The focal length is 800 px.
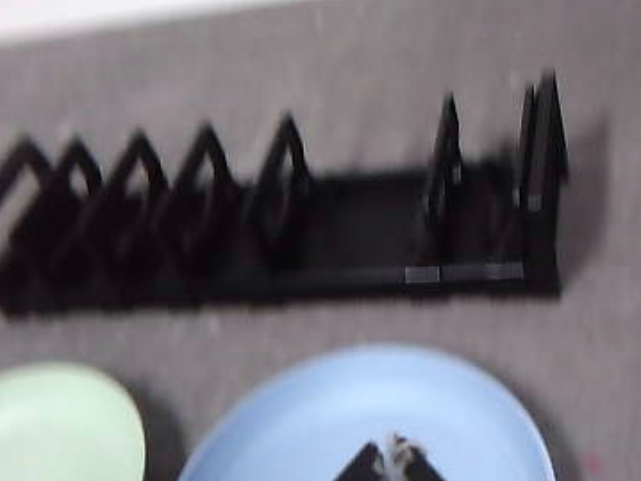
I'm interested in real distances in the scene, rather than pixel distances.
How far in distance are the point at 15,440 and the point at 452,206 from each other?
31.4cm

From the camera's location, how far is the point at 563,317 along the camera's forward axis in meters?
0.451

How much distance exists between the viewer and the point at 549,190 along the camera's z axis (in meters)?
0.448

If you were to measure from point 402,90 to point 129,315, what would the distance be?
0.280 metres

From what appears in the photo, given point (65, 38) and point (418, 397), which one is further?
point (65, 38)

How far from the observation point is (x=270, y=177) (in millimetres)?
522

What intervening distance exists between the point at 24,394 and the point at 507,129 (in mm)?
374

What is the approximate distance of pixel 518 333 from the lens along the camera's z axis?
45.4 cm

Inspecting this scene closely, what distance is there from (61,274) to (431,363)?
0.928 ft

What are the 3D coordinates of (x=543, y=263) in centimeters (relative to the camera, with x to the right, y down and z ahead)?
(12.6, 1.3, 44.5)

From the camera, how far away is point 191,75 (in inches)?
31.21

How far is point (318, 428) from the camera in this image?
45.5 centimetres

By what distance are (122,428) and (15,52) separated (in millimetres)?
617

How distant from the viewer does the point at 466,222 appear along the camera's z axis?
51.9 cm

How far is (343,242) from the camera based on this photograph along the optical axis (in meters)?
0.547

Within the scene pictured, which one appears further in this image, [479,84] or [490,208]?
[479,84]

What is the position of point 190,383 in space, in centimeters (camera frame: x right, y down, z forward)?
(-8.2, 9.1, 51.4)

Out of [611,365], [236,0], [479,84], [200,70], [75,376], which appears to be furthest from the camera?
[236,0]

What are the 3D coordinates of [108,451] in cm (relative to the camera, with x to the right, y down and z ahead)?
(-12.6, 12.6, 48.7)

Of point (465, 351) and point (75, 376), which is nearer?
point (465, 351)

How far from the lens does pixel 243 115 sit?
714mm

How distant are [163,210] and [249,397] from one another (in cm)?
14.0

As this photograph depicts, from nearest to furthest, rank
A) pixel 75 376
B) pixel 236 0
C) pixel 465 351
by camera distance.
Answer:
pixel 465 351, pixel 75 376, pixel 236 0
